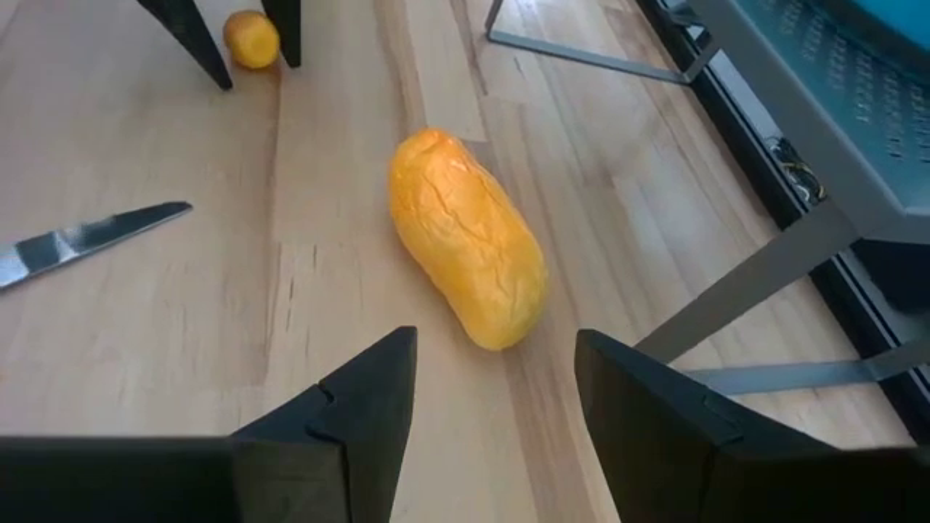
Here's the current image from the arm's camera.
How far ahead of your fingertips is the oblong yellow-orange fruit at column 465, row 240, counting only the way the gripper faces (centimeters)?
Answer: 10.9
